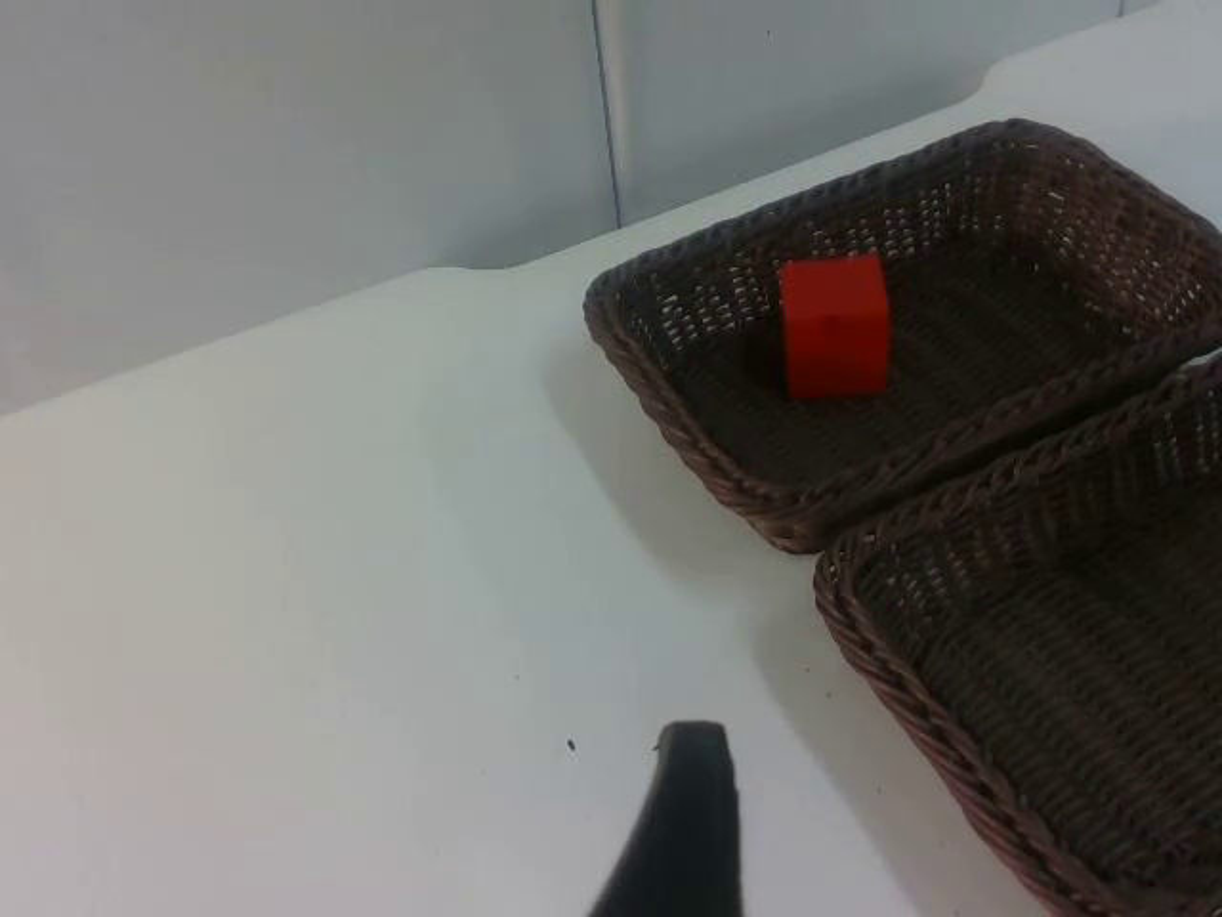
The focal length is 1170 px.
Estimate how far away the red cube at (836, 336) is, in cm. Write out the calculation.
Physical size ≈ 6.6 cm
Opposite edges: (831, 261), (841, 394)
Apparent size = √((841 - 831)² + (394 - 261)²) = 133 px
Distance from the camera = focal length × physical size / apparent size = 1170 × 6.6 / 133 = 58.1 cm
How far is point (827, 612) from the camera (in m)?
0.457
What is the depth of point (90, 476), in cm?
63.2
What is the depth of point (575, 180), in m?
0.731
